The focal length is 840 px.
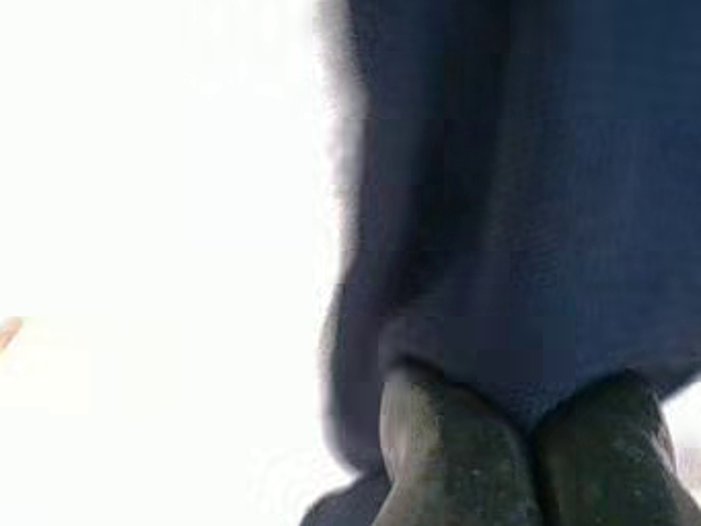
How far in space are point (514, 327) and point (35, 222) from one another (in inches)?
29.08

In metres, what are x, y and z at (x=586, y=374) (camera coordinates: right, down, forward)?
(0.023, 0.011, 0.079)

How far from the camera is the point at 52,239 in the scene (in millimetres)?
756

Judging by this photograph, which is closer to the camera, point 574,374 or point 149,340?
point 574,374

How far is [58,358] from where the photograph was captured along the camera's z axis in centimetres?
72.9

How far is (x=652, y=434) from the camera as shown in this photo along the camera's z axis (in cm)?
6.9

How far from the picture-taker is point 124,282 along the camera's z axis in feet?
2.438

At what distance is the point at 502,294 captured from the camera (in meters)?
0.083

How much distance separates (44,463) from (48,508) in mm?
37

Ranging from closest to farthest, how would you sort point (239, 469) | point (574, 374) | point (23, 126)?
point (574, 374) < point (239, 469) < point (23, 126)

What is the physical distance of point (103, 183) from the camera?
0.768 metres

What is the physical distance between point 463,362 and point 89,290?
698 mm

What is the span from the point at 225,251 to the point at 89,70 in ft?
0.685

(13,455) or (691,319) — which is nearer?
(691,319)

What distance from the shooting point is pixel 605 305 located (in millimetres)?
81

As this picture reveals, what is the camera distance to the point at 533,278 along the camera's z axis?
81 millimetres

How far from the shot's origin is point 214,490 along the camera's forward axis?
2.273 feet

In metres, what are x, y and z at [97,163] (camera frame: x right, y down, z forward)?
(-0.218, -0.085, 0.773)

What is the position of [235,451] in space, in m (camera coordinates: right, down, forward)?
(-0.095, 0.158, 0.700)

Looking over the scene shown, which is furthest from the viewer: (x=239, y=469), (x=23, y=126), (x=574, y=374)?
(x=23, y=126)

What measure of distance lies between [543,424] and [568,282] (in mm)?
15

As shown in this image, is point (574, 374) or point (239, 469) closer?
point (574, 374)

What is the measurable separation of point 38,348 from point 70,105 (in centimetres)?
21.9
